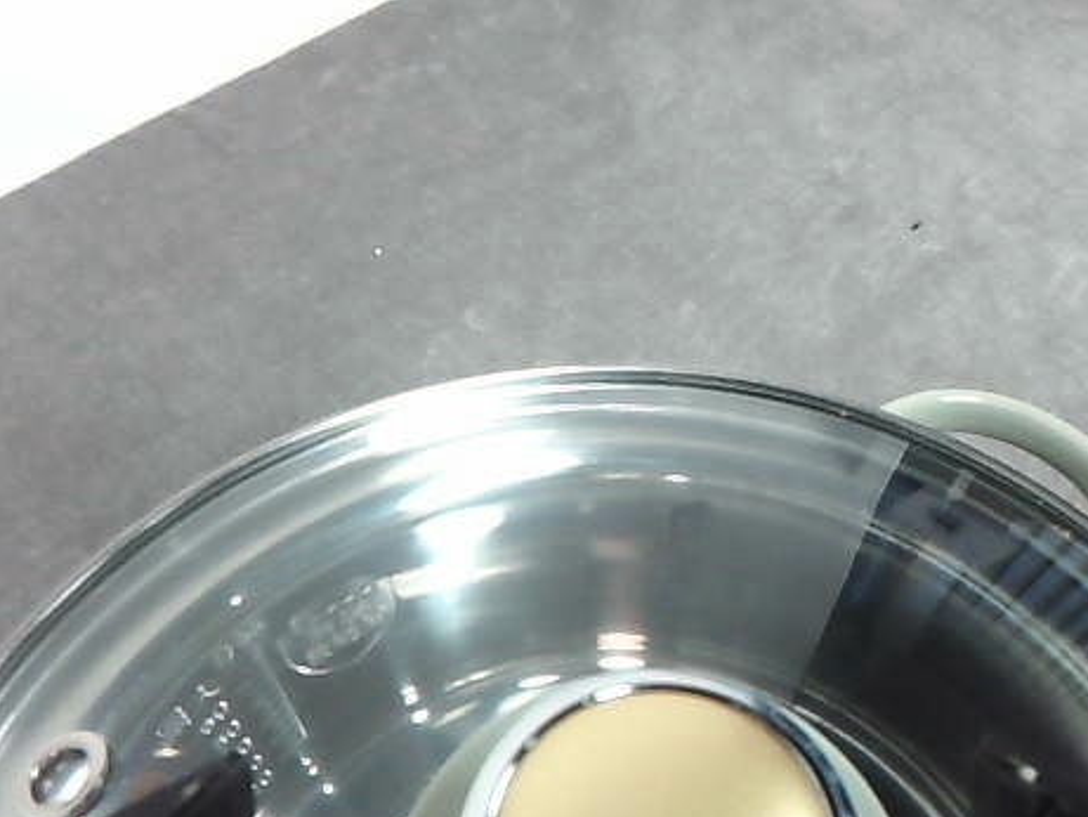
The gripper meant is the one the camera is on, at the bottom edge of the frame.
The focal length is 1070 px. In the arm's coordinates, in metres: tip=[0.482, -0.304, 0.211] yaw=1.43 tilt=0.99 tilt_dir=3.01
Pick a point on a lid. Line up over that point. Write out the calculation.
Lid: at (459, 551)
Spot straight below the gripper: (613, 782)
Gap right in the image ≈ -0.034 m
Gap up in the image ≈ 0.080 m
Image right, in the arm's axes = (cos(yaw), sin(yaw)) = (cos(1.43), sin(1.43)) = (0.140, 0.990)
Image up, in the arm's axes = (-sin(yaw), cos(yaw)) = (-0.990, 0.140)
Move = gap right * image right + gap up * image up = -0.034 * (0.140, 0.990) + 0.080 * (-0.990, 0.140) = (-0.084, -0.022) m
Target = tip + move = (0.482, -0.304) + (-0.084, -0.022) = (0.398, -0.326) m
Distance to move = sqrt((-0.084)^2 + (-0.022)^2) = 0.087 m
Already lined up (within 0.02 m)? 0.087 >= 0.02, so no
